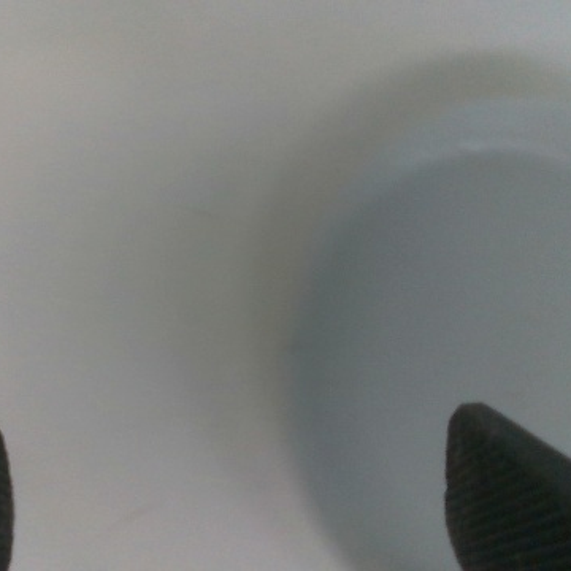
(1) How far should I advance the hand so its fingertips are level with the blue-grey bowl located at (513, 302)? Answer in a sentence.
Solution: The along-axis distance from the fingertips to the blue-grey bowl located at (513, 302) works out to 11.7 cm.
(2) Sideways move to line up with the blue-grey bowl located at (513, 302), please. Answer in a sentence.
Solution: The left/right gap between the gripper fingers and the blue-grey bowl located at (513, 302) measures 9.5 cm to the right.
